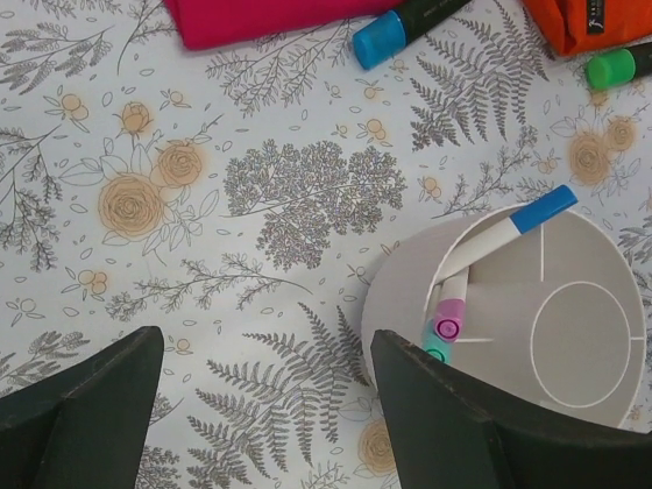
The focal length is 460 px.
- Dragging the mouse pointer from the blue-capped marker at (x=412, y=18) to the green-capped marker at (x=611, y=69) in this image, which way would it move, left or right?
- right
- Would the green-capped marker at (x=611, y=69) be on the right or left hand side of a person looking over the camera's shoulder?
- right
